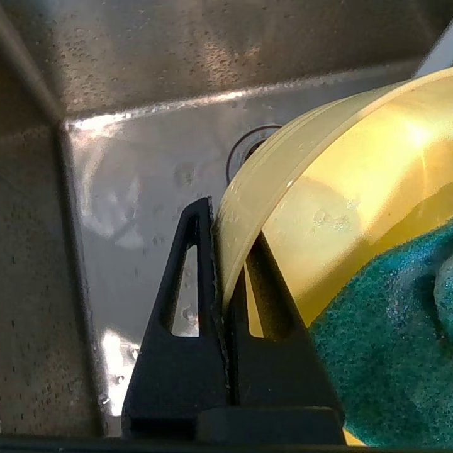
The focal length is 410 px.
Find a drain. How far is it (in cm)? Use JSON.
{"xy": [243, 146], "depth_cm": 45.6}
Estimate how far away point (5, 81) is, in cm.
32.8
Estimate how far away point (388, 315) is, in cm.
13.0
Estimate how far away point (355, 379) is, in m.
0.13
